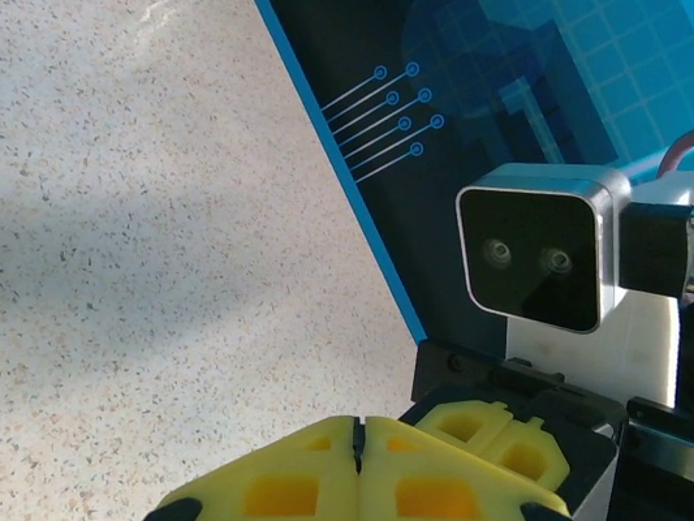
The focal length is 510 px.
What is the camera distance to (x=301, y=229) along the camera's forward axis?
0.515 m

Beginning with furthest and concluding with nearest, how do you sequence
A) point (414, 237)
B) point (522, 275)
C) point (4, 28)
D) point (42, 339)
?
point (414, 237) > point (4, 28) > point (42, 339) > point (522, 275)

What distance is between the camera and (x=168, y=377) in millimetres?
315

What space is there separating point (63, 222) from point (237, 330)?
0.142 metres

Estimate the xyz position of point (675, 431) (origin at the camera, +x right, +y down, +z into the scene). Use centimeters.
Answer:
(8.9, 4.7, 13.5)

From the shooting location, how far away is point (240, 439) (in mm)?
342

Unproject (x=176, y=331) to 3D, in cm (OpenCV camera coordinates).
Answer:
(-11.2, 4.7, 33.4)

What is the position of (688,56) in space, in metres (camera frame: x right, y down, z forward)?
(0.354, -0.212, 0.517)

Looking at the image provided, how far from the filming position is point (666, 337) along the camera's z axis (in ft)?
0.457

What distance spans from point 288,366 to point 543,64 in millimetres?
446

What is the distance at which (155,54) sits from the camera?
0.430 metres

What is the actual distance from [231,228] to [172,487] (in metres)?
0.207

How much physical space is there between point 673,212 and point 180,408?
0.283 m

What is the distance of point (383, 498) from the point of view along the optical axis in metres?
0.063

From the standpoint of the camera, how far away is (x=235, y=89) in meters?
0.516

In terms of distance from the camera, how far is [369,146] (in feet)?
2.251

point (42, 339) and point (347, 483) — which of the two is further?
point (42, 339)

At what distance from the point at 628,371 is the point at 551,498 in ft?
0.337

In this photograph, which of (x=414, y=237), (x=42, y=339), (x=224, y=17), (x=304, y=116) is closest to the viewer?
(x=42, y=339)

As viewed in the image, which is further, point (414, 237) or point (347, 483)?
point (414, 237)

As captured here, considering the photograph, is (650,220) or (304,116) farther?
(304,116)

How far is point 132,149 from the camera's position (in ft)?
1.196

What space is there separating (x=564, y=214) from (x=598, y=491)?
0.066 meters
